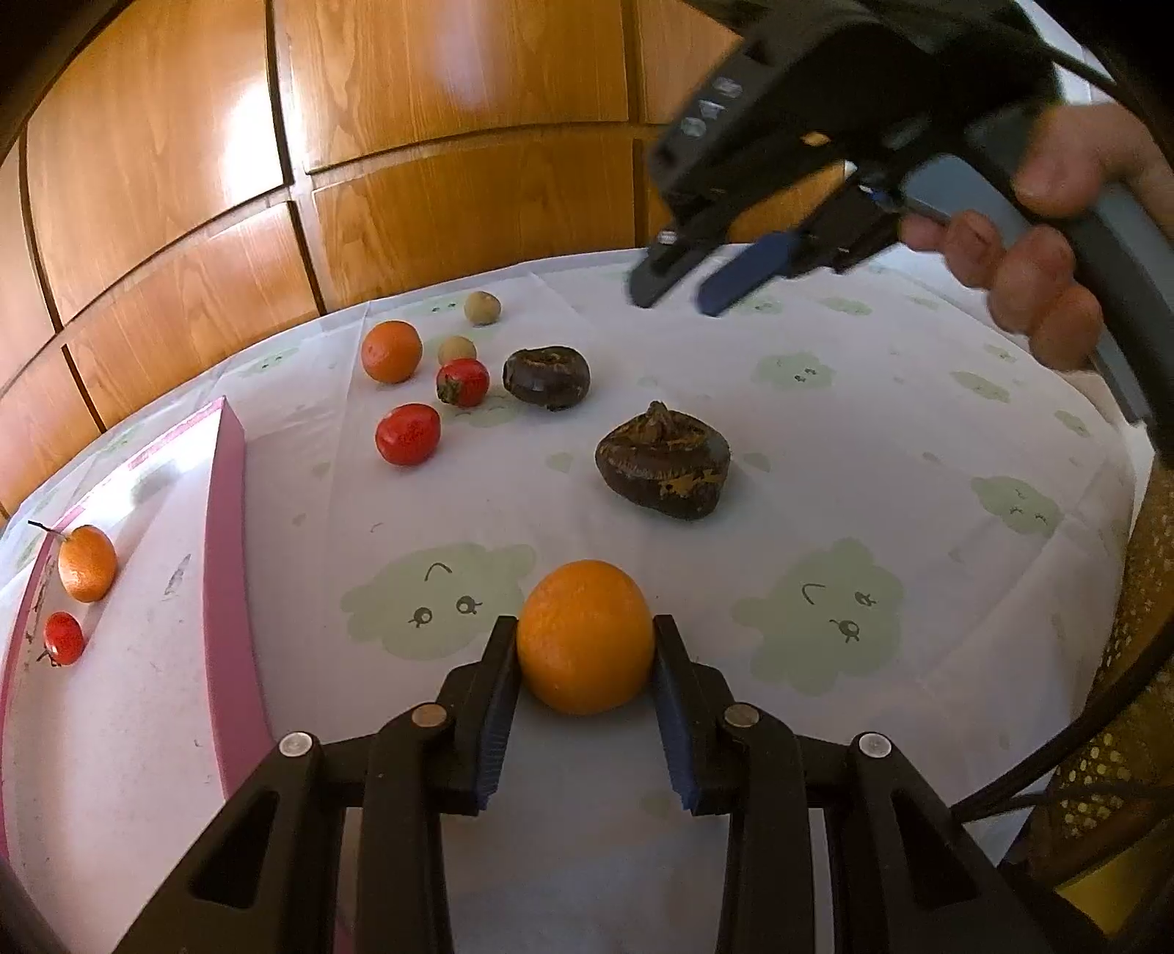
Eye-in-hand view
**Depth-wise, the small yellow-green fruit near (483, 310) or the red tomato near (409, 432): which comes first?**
Looks like the red tomato.

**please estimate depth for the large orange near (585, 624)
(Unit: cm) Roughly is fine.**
It's roughly 10 cm from the lens.

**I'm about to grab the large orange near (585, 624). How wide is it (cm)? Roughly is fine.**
The large orange near (585, 624): about 3 cm.

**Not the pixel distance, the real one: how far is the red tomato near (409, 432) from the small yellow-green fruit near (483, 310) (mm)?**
Roughly 165 mm.

